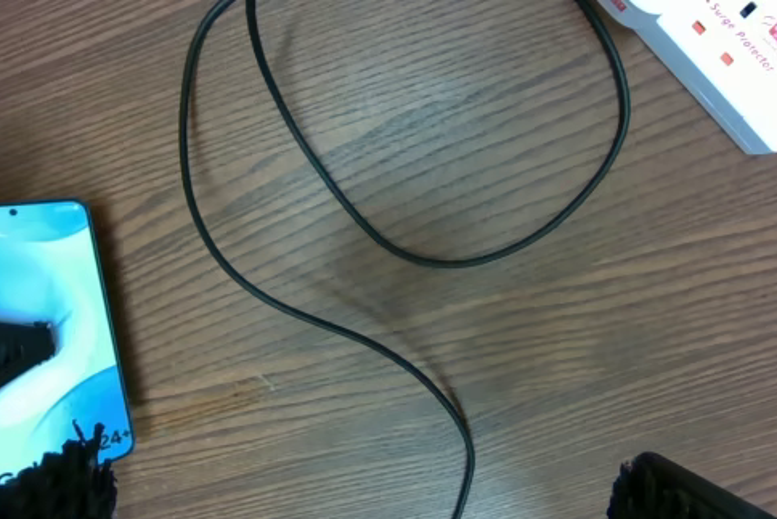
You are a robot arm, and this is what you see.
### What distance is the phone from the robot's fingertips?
0.308 m.

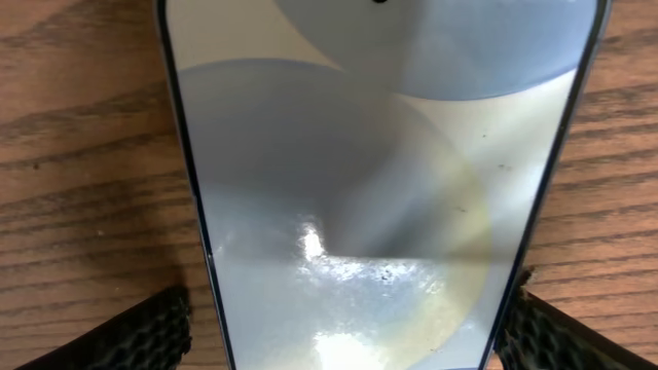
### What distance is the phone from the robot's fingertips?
0.057 m.

